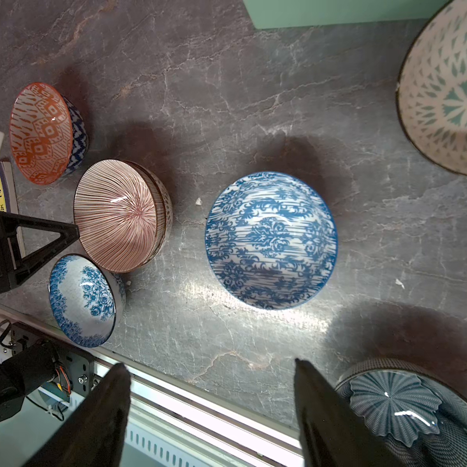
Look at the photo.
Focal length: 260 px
The orange geometric bowl at pixel (39,117) is located 16.1 inches from the end effector's fingertips.
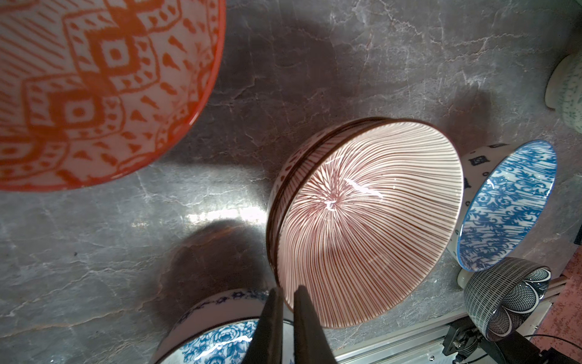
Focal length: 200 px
The round pinkish striped ceramic bowl at pixel (362,238) is located 3.1 inches from the end effector's fingertips.
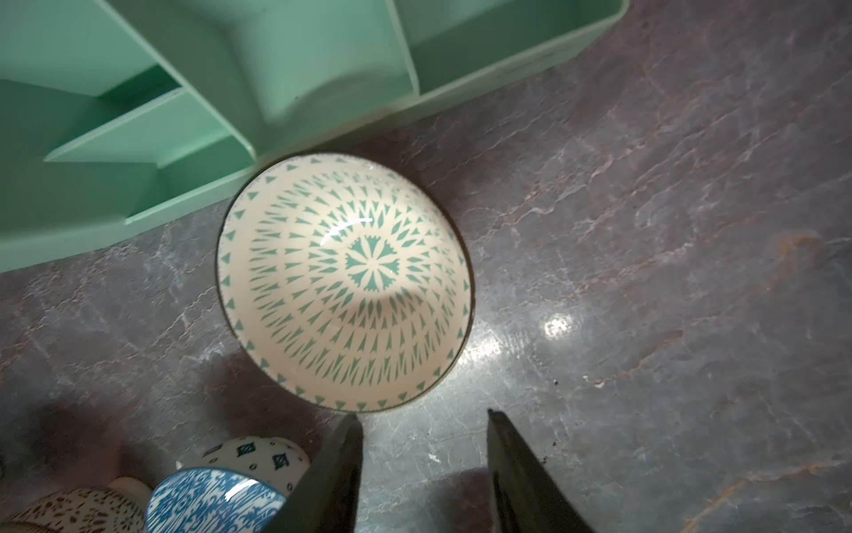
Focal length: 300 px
The cream lattice bowl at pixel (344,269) is located 4.5 inches from the end effector's fingertips.
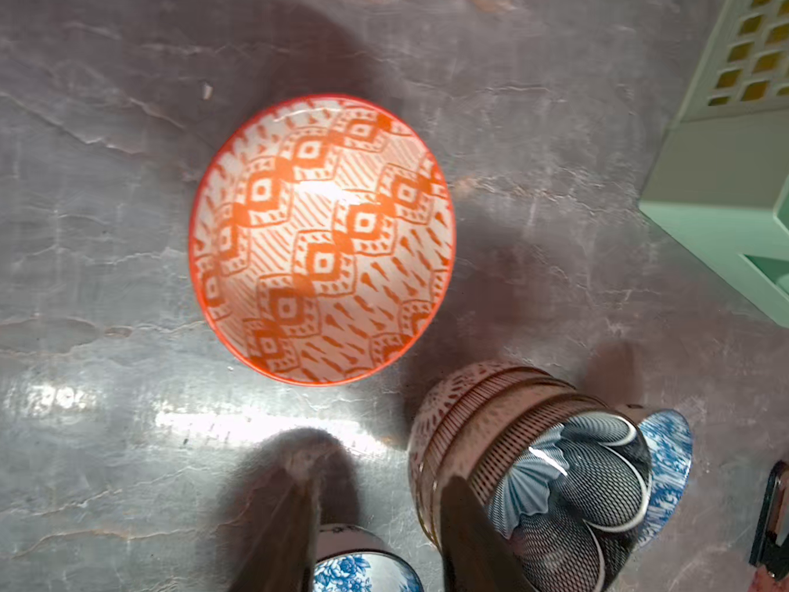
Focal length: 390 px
The orange geometric bowl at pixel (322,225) is located 5.6 inches from the end effector's fingertips.
